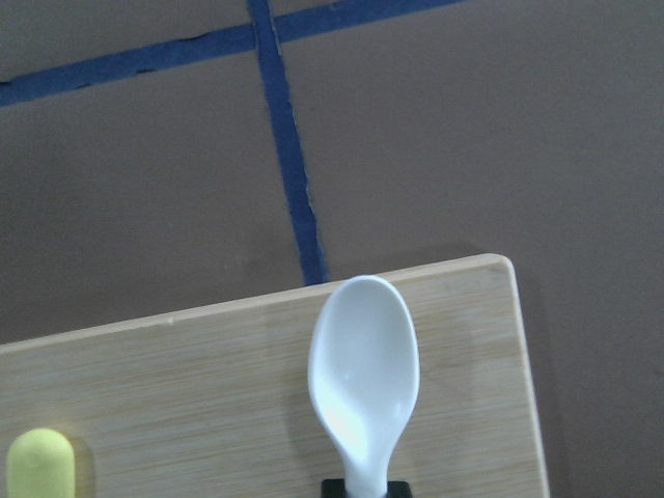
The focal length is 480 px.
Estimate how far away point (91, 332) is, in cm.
17.0
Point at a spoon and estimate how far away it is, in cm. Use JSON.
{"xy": [363, 355], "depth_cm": 14.9}
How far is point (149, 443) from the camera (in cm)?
16.8
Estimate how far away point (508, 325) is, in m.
0.164
